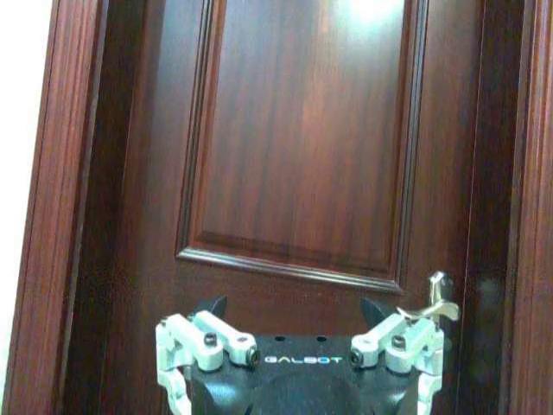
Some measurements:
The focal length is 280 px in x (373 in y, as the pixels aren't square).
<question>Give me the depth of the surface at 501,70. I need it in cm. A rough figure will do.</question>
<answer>48 centimeters</answer>
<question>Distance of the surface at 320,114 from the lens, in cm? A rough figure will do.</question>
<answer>53 centimeters</answer>
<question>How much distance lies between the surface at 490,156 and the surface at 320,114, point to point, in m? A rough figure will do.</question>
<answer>0.30 meters</answer>
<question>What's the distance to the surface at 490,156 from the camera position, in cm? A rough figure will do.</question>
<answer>49 centimeters</answer>
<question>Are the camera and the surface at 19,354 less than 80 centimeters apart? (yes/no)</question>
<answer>yes</answer>
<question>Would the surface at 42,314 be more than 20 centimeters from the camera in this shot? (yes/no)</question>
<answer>yes</answer>
